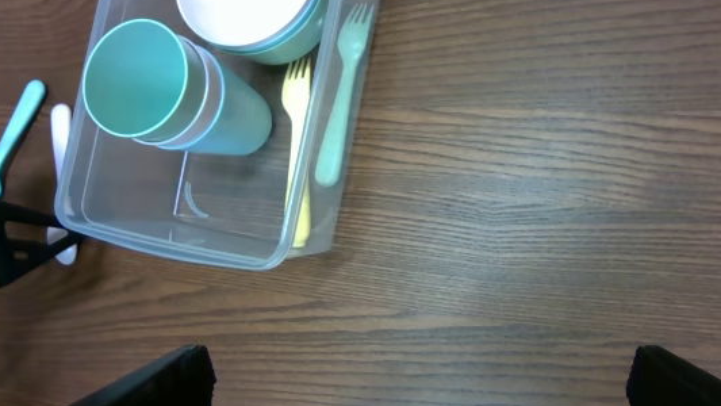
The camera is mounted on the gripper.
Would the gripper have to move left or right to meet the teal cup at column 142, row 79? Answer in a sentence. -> With the gripper as reference, the teal cup at column 142, row 79 sits to the left.
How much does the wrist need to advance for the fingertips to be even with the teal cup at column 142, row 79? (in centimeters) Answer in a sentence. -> The forward offset of the teal cup at column 142, row 79 from the gripper's fingertips along the tool axis is 24.4 cm.
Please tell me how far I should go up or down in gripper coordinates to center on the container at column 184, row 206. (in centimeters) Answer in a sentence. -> The up/down offset of the container at column 184, row 206 from the tool axis, in the gripper's own frame, is 9.0 cm down.
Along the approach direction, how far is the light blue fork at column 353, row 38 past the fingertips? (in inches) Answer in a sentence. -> The forward distance from the fingertips along the gripper's pointing direction to the light blue fork at column 353, row 38 is 10.4 in.
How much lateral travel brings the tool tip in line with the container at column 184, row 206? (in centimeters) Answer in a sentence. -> The lateral offset of the container at column 184, row 206 from the gripper fingertips is 21.1 cm left.
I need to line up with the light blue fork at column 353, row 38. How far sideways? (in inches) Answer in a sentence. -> The off-center distance of the light blue fork at column 353, row 38 from the gripper centerline is 1.8 in left.
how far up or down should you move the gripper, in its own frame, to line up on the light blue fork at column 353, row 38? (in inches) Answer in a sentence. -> For the arm to point straight at the light blue fork at column 353, row 38, its up/down shift in the end effector's frame is 2.1 in up.
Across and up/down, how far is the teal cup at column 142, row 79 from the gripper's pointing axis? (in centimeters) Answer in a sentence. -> The sideways and vertical offset from the gripper's axis to the teal cup at column 142, row 79 is 19.3 cm left and 2.8 cm up.
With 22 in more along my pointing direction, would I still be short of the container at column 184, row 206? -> nope
